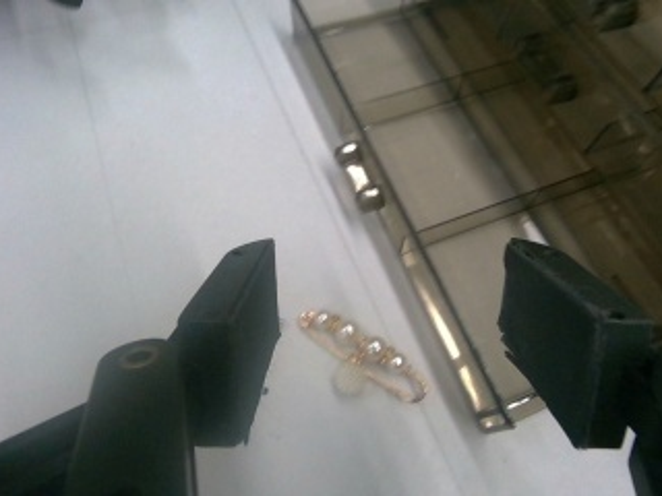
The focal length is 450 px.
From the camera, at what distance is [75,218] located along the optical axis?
20.4 cm

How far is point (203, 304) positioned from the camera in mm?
77

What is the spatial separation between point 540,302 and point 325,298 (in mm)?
113

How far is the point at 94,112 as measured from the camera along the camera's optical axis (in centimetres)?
23.1

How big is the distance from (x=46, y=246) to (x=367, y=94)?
0.168 metres

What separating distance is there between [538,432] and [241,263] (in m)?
0.139

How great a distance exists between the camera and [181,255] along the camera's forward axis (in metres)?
0.196

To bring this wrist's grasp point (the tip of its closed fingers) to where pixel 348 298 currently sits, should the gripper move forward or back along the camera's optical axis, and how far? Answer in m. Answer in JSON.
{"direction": "forward", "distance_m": 0.076}

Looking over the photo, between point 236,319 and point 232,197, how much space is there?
0.143m

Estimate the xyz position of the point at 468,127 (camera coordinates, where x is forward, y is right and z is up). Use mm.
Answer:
(228, 71, 62)

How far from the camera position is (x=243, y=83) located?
24.0cm

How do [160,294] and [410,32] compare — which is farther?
[410,32]

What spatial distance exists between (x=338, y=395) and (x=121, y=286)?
10.1 centimetres

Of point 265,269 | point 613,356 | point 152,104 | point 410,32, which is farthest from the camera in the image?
point 410,32

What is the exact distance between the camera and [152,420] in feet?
0.186

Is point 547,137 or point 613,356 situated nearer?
point 613,356

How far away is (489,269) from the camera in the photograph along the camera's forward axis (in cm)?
19.3

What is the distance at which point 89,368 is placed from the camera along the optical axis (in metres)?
0.175

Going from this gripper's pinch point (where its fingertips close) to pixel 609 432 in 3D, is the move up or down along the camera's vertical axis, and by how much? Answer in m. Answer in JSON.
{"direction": "down", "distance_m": 0.022}

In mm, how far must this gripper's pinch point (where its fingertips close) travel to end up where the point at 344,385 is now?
72

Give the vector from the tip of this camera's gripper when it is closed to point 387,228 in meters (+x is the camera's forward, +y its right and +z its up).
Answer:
(0.090, 0.012, 0.017)

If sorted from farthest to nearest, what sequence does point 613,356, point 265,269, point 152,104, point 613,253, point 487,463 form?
point 152,104, point 613,253, point 487,463, point 265,269, point 613,356

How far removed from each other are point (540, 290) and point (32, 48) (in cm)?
28.7

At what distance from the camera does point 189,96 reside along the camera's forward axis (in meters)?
0.236

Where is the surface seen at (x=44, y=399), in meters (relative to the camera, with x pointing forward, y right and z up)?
(0.170, -0.106, -0.057)

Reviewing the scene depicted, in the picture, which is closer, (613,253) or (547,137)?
(613,253)

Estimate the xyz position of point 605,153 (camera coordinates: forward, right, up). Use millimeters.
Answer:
(168, 106, 36)
